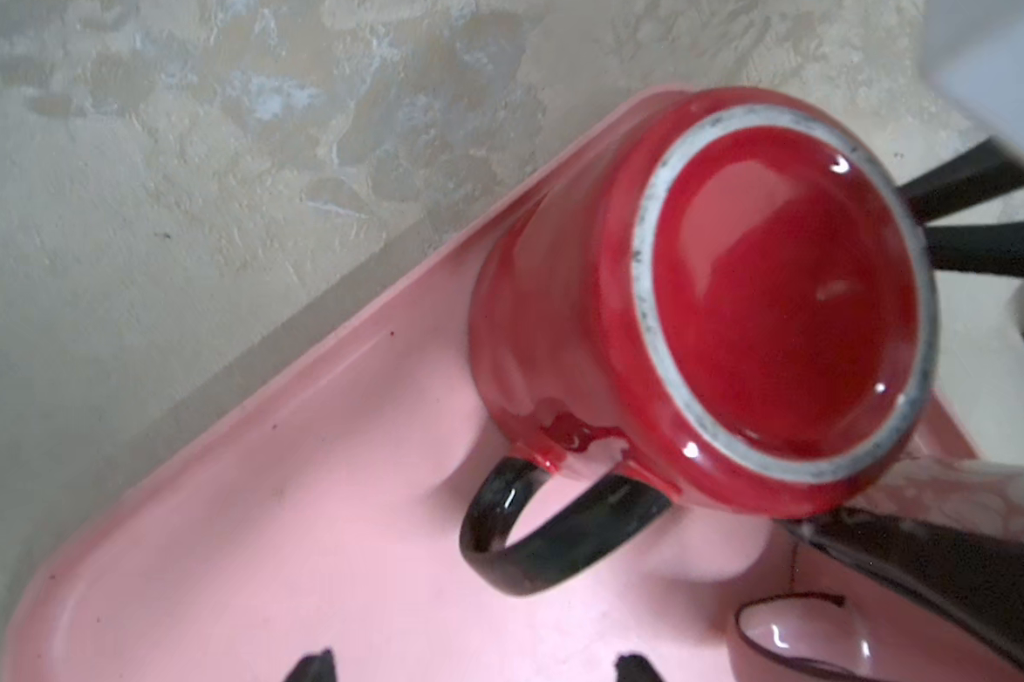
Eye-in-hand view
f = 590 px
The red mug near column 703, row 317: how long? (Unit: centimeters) approximately 11.3 centimeters
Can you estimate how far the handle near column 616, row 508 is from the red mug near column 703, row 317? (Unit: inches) approximately 1.6 inches
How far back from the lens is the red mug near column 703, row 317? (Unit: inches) approximately 4.3 inches
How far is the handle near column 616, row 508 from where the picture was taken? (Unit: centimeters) approximately 11.7 centimeters
